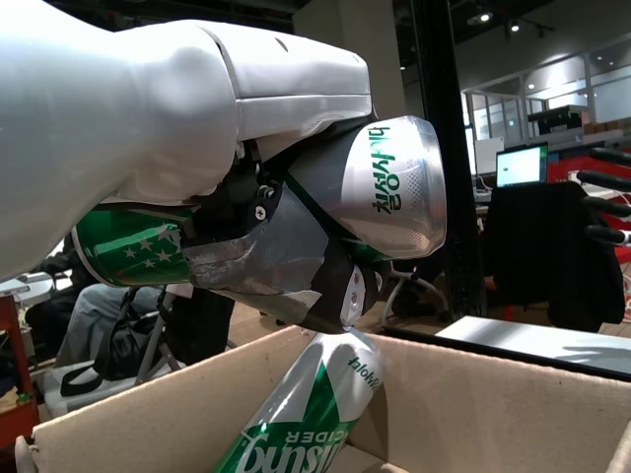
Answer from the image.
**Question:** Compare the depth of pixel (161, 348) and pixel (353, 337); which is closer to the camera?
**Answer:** pixel (353, 337)

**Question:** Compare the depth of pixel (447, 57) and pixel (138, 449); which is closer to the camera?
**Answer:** pixel (138, 449)

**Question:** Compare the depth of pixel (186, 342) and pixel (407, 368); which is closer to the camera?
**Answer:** pixel (407, 368)

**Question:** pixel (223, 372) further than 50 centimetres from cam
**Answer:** nope

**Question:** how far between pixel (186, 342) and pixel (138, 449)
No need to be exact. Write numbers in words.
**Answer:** one hundred fourteen centimetres

